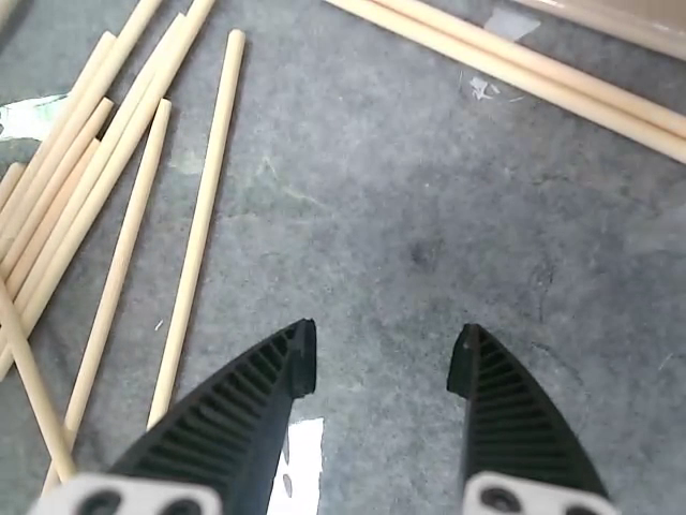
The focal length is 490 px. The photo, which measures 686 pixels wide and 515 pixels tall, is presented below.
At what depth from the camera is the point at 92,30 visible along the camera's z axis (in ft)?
0.61

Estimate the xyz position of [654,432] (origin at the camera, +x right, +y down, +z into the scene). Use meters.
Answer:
(0.091, 0.052, 0.140)

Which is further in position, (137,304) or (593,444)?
(137,304)

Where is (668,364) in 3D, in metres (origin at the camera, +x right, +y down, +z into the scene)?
(0.095, 0.032, 0.140)

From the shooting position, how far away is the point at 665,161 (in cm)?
14.1

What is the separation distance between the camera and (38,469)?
0.618ft

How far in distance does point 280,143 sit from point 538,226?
0.290 feet

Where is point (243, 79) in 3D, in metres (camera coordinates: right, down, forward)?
(-0.033, -0.061, 0.171)

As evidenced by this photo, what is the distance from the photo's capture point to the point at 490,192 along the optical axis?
152mm

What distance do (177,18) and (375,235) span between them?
0.11m

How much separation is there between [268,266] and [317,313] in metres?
0.02

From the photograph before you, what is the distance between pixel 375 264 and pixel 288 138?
0.172 feet

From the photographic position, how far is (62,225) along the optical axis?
18.4cm

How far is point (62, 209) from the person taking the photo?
0.18 m

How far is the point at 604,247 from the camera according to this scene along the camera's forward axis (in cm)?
14.4

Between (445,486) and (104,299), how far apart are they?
0.14 metres

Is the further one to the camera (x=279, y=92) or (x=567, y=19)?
(x=279, y=92)

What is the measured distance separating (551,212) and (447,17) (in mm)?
69

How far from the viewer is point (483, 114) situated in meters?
0.15

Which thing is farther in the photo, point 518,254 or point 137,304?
point 137,304

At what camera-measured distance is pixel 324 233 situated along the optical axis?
0.539ft
